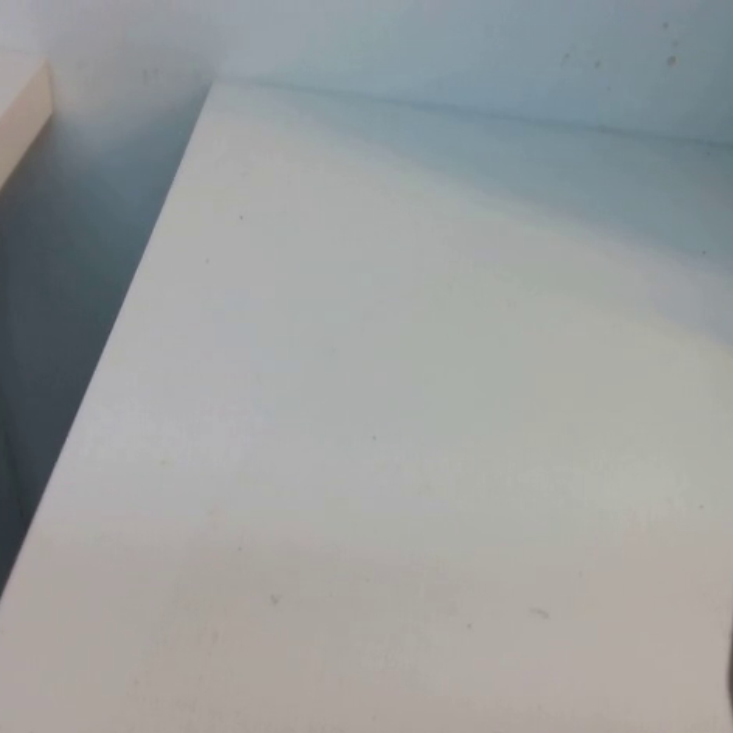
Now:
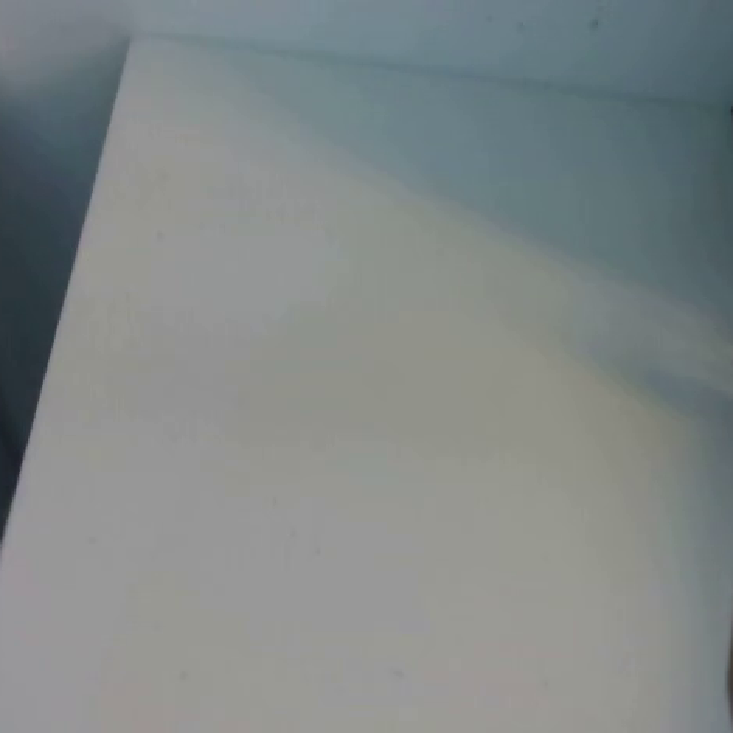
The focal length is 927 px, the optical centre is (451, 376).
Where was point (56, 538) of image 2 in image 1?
[113, 459]
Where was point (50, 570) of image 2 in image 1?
[103, 489]
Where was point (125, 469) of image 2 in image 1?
[195, 402]
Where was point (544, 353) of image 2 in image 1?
[658, 329]
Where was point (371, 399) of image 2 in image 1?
[471, 357]
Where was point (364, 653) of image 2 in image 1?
[484, 591]
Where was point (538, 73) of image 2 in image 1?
[615, 119]
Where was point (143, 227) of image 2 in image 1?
[222, 212]
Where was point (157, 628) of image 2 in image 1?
[230, 551]
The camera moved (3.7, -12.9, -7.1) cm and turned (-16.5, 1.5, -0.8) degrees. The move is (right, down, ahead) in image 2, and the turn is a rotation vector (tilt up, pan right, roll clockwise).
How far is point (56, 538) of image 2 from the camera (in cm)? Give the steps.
Match in image 1: (113, 459)
Lens distortion: small
Without the rotation = (113, 459) rotated by (16.5, -1.5, 0.8) degrees = (80, 184)
Parallax in y = 184 - 538 = -354 px
Pixels from centre = 184 - 376 = -192 px
Depth = (focal length × move down - pixels from centre × move ahead) / parallax = (927 × (-12.9) - (-192) × (-7.1)) / (-354) = (-11958.3 - 1363.2) / (-354) = -13321.5 / (-354) = 37.6 cm
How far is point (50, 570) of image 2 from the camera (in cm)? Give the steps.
Match in image 1: (103, 489)
Lens distortion: small
Without the rotation = (103, 489) rotated by (16.5, -1.5, 0.8) degrees = (73, 215)
Parallax in y = 215 - 570 = -355 px
Pixels from centre = 215 - 376 = -161 px
Depth = (focal length × move down - pixels from centre × move ahead) / parallax = (927 × (-12.9) - (-161) × (-7.1)) / (-355) = (-11958.3 - 1143.1) / (-355) = -13101.4 / (-355) = 36.9 cm
